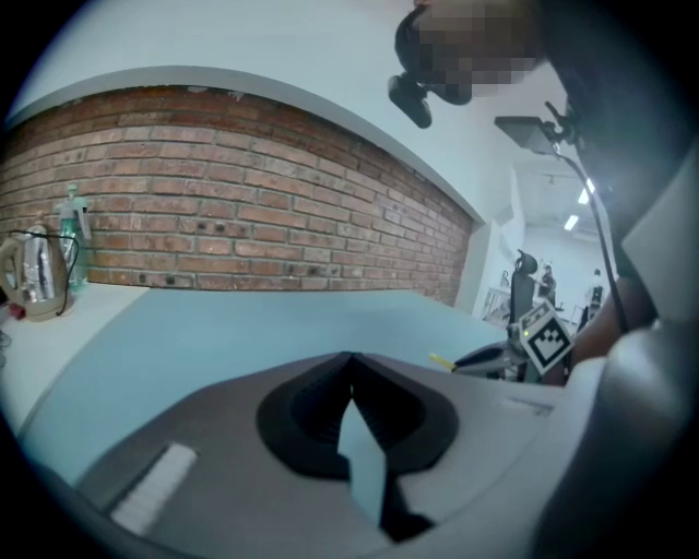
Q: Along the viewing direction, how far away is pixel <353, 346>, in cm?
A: 34.8 centimeters
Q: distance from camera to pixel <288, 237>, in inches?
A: 21.3 inches
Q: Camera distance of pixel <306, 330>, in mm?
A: 376 millimeters
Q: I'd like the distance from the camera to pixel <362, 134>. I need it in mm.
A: 516 millimeters
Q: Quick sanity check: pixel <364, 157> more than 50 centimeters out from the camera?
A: Yes
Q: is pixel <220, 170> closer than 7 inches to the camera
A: No
